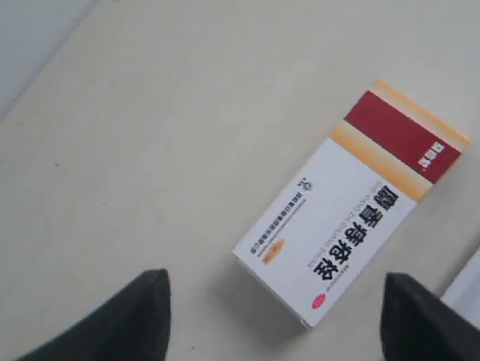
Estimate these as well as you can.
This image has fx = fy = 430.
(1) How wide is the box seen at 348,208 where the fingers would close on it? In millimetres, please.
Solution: 59 millimetres
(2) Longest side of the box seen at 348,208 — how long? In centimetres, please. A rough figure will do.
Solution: 12 centimetres
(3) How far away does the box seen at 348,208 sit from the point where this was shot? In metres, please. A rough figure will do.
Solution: 0.23 metres
